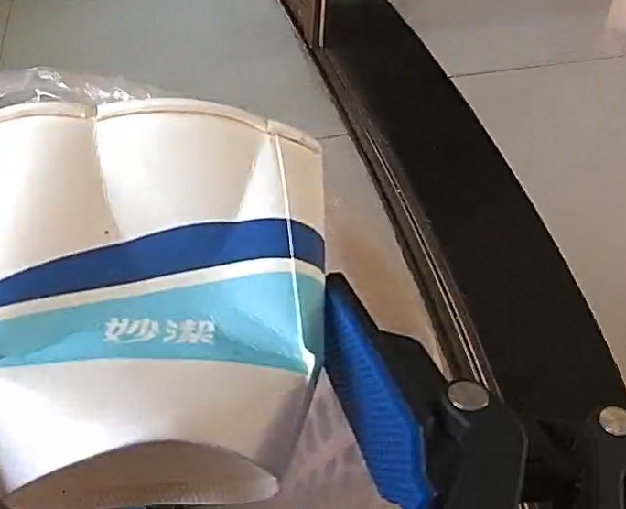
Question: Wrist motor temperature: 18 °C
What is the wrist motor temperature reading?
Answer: 18 °C

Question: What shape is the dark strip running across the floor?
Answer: It is a long band that looks curved in the photo.

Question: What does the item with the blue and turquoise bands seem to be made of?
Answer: It seems to be made of paper.

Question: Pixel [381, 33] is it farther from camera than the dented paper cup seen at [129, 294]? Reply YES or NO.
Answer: YES

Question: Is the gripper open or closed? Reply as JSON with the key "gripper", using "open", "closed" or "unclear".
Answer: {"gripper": "unclear"}

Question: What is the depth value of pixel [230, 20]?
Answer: 1.070 m

